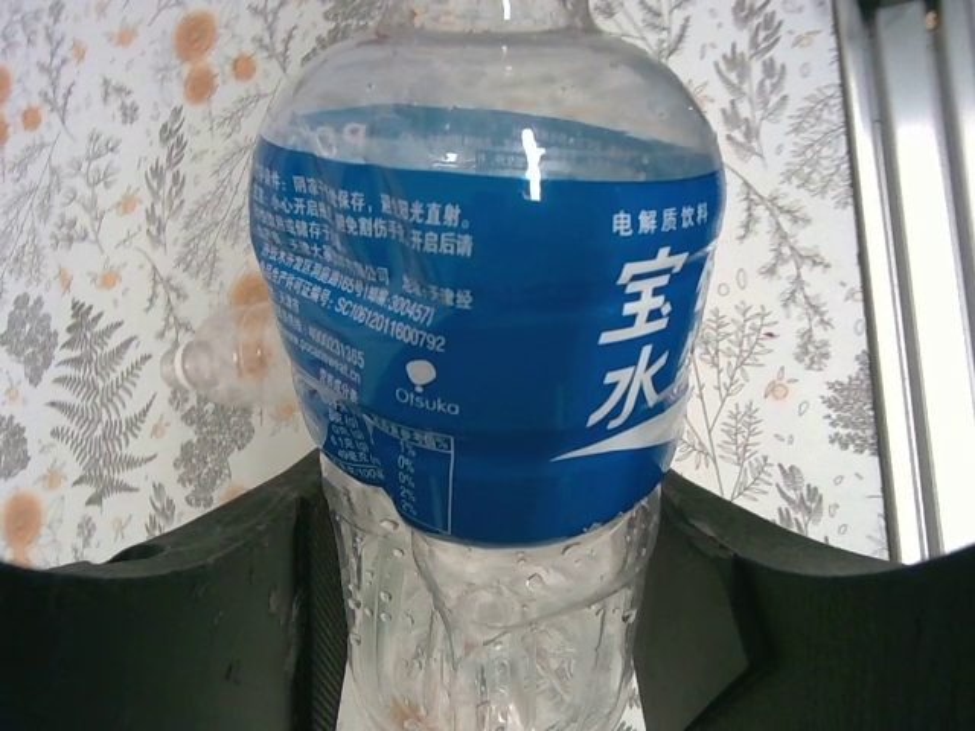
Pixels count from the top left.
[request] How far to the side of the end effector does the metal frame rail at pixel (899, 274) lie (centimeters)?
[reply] right: 21.5 cm
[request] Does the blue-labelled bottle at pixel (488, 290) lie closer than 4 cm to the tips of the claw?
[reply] no
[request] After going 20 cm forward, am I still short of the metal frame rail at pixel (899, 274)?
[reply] no
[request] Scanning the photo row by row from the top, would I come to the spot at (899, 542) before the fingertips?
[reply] no
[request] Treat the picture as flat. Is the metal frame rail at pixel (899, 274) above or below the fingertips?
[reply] above
